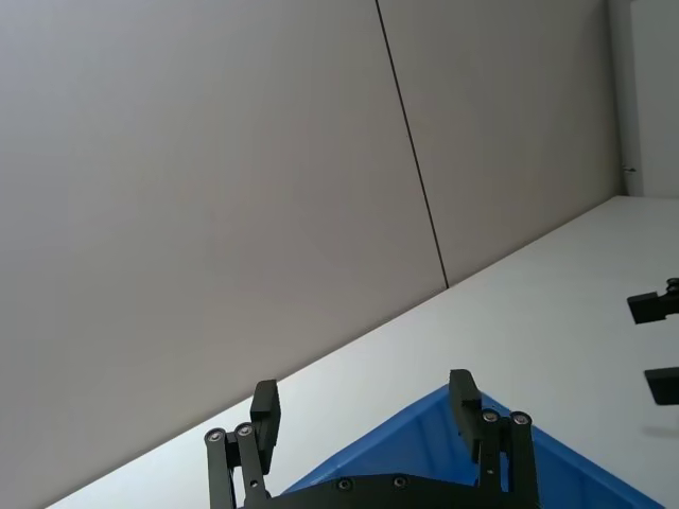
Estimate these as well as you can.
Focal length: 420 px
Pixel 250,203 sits 511 millimeters from the camera.
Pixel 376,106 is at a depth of 559 millimeters.
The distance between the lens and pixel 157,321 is 482 millimeters.
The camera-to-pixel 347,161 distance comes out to 555 millimeters.
